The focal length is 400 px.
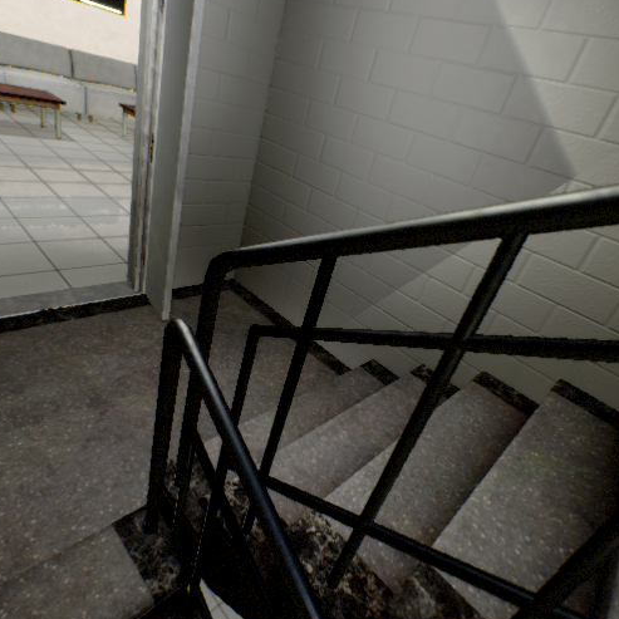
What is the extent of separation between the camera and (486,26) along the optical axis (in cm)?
182

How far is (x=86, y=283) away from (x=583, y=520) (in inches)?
118

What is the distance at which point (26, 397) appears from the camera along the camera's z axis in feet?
6.13

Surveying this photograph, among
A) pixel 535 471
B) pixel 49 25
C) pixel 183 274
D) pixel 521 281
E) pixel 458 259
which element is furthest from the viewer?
pixel 49 25

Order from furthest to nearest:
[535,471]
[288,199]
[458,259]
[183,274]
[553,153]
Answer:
[183,274]
[288,199]
[458,259]
[553,153]
[535,471]

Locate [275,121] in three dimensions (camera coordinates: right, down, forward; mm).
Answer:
(-239, -1316, 2784)

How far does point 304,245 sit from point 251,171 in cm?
241

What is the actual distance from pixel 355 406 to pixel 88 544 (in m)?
1.17

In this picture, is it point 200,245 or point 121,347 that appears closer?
point 121,347

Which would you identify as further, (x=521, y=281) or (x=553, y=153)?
(x=521, y=281)

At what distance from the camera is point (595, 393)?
1814 millimetres

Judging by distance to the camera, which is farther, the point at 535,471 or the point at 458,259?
the point at 458,259

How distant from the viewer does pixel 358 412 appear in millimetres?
1856

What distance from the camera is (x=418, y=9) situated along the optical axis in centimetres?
200

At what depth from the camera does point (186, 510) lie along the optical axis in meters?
1.43

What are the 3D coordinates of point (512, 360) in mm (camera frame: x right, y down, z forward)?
(1012, 255, 2026)

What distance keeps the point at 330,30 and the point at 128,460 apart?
2.55 metres

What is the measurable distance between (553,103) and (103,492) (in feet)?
8.01

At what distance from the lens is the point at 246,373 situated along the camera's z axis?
1.08 metres

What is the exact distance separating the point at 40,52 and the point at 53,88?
0.83 m

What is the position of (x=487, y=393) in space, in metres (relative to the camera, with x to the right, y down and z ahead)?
(0.85, 0.40, 1.95)

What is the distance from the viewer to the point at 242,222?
3.22 meters

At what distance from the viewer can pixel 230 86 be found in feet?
8.37
